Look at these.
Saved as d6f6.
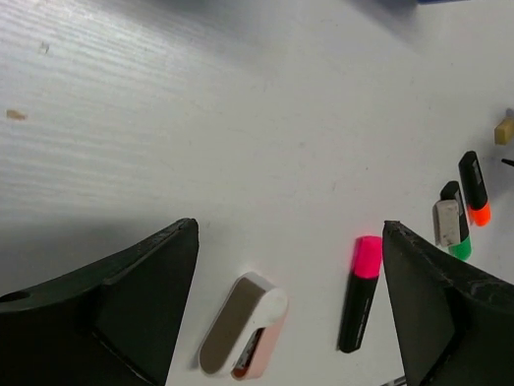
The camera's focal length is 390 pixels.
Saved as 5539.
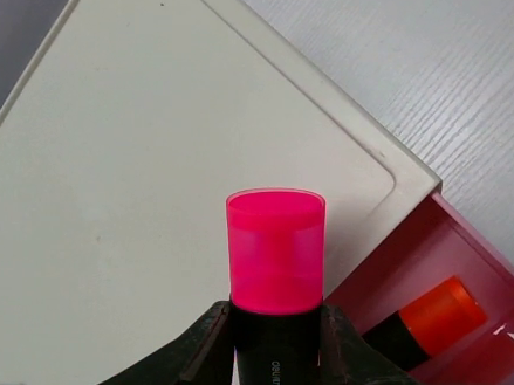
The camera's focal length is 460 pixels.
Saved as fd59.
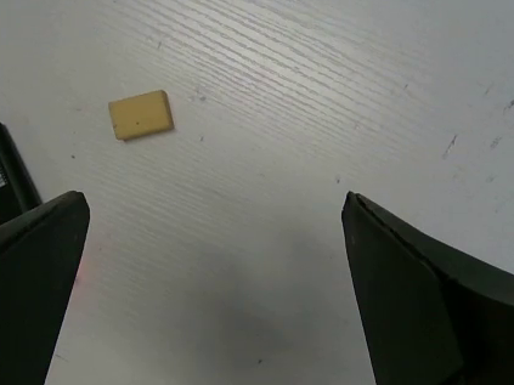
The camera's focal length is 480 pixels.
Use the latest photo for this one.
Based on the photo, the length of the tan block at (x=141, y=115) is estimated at 3cm.
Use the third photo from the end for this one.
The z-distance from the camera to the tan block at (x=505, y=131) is 47cm.
